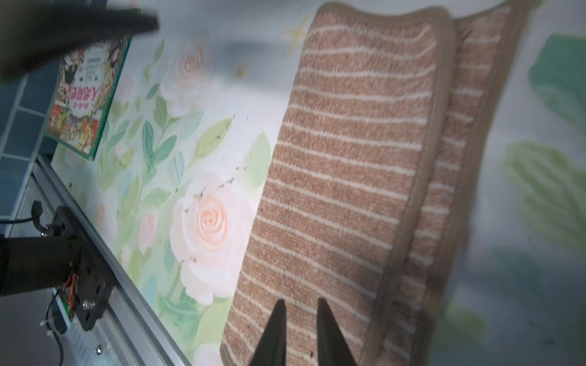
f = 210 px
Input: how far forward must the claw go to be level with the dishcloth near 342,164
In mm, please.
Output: 76 mm in the pointing direction.
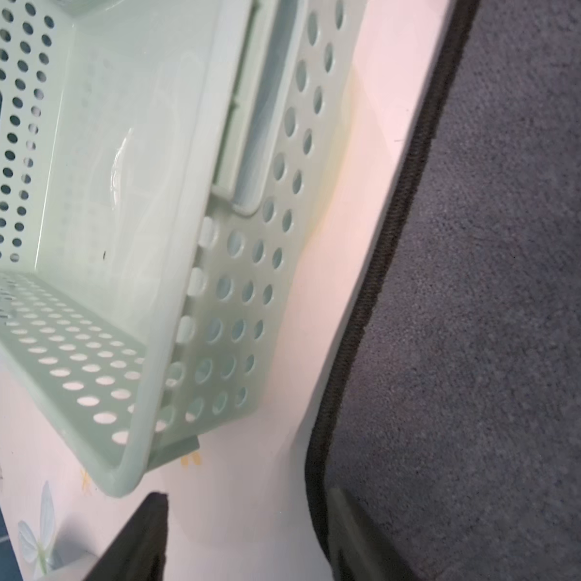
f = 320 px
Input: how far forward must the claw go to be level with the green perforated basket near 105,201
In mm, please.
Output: 197 mm in the pointing direction.
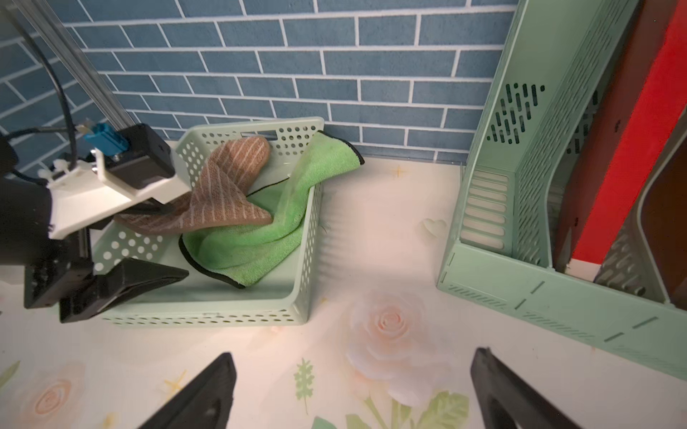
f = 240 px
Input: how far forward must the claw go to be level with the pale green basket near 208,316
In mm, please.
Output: 125 mm in the pointing direction.
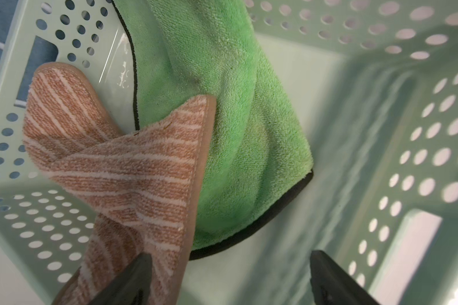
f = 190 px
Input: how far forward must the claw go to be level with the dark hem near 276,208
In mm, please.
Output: 46 mm in the pointing direction.
